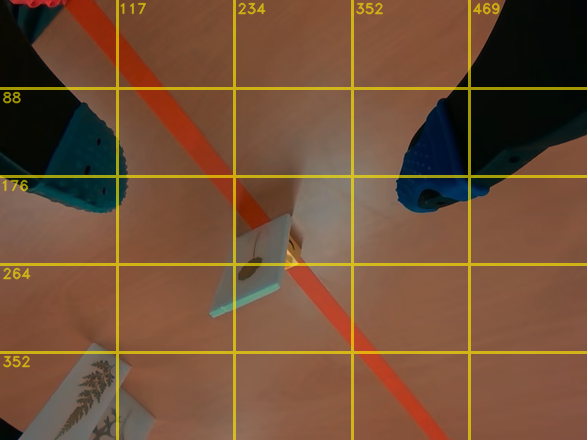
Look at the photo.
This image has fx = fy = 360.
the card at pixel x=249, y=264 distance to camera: 26 centimeters
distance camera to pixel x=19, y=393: 50 centimeters
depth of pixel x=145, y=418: 47 centimeters
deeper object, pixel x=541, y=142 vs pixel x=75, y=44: Pixel x=75, y=44
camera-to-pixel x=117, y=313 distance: 38 centimeters
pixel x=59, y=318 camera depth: 40 centimeters
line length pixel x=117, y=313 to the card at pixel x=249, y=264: 21 centimeters
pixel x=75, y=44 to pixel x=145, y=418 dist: 45 centimeters
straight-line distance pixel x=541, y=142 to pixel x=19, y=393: 66 centimeters
